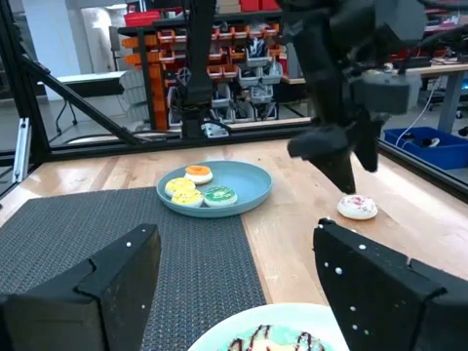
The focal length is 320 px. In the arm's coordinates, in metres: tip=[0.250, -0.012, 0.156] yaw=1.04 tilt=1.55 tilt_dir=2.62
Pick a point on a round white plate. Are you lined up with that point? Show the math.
Round white plate: pixel (307, 317)
Where the gripper would land if lowered straight down: below the picture
Offset right in the picture ≈ 0.055 m
Offset up in the picture ≈ 0.095 m
Picture right, in the arm's axes = (cos(yaw), sin(yaw)) = (cos(1.04), sin(1.04)) = (0.506, 0.862)
Picture up, in the arm's axes = (-sin(yaw), cos(yaw)) = (-0.862, 0.506)
Move = offset right × picture right + offset up × picture up = 0.055 × (0.506, 0.862) + 0.095 × (-0.862, 0.506) = (-0.054, 0.095) m
New position = tip + move = (0.250, -0.012) + (-0.054, 0.095) = (0.196, 0.083) m
Length of the move = √((-0.054)² + 0.095²) = 0.109 m
Lined up (within 0.02 m)? 0.109 ≥ 0.02, so no
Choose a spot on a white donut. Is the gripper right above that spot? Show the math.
White donut: pixel (357, 208)
Where the gripper would land if lowered straight down: below the picture
Offset right in the picture ≈ 0.168 m
Offset up in the picture ≈ 0.269 m
Picture right, in the arm's axes = (cos(yaw), sin(yaw)) = (cos(1.04), sin(1.04)) = (0.506, 0.862)
Picture up, in the arm's axes = (-sin(yaw), cos(yaw)) = (-0.862, 0.506)
Move = offset right × picture right + offset up × picture up = 0.168 × (0.506, 0.862) + 0.269 × (-0.862, 0.506) = (-0.147, 0.281) m
New position = tip + move = (0.250, -0.012) + (-0.147, 0.281) = (0.103, 0.269) m
Length of the move = √((-0.147)² + 0.281²) = 0.317 m
Lined up (within 0.02 m)? 0.317 ≥ 0.02, so no
